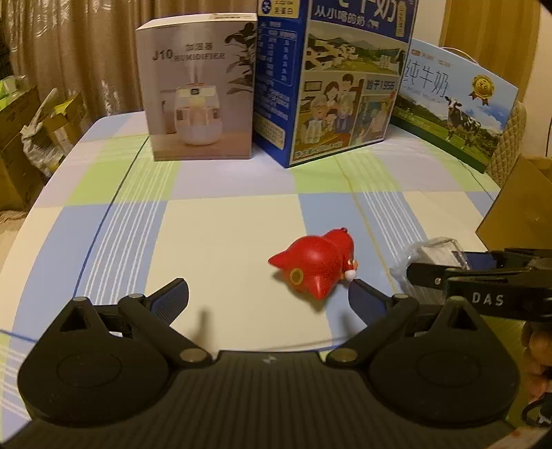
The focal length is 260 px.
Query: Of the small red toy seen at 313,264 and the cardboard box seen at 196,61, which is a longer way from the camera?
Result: The cardboard box
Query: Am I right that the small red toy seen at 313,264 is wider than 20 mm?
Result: Yes
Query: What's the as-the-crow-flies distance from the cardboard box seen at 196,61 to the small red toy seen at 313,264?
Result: 23.3 cm
